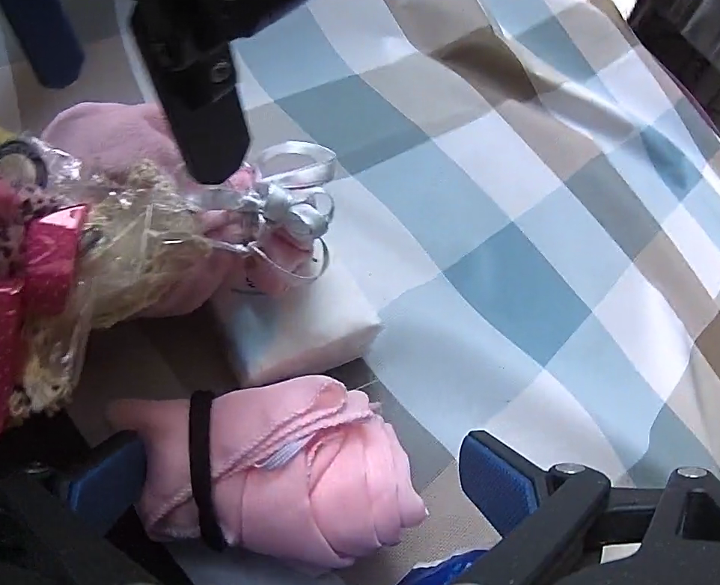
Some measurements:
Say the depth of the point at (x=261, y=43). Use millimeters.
287
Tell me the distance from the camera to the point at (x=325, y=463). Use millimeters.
139
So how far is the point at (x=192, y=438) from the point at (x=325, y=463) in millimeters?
36
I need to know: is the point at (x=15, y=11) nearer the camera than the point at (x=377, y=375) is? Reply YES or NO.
YES
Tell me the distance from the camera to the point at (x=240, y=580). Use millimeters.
153
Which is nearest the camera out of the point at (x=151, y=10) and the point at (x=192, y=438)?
point at (x=151, y=10)
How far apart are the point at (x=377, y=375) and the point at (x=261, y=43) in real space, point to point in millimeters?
197
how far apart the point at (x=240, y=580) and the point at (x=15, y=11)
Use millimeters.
189
